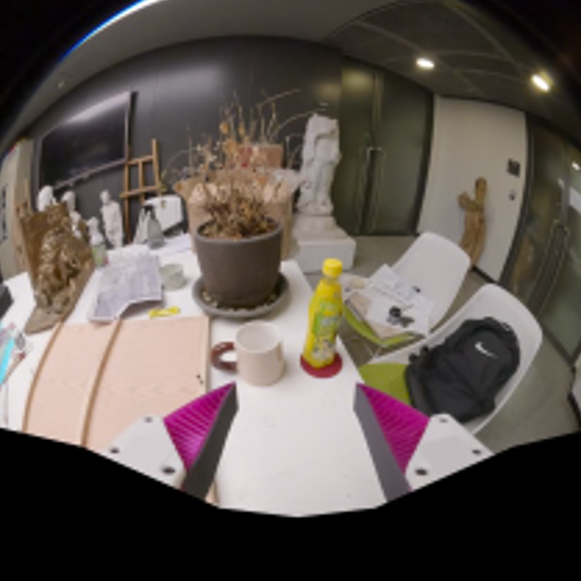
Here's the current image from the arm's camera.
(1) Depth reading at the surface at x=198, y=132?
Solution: 6.4 ft
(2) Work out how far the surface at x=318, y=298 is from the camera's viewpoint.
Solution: 1.3 ft
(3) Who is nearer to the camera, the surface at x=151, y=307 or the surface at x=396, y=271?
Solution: The surface at x=151, y=307
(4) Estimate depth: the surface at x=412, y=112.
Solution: 8.1 ft
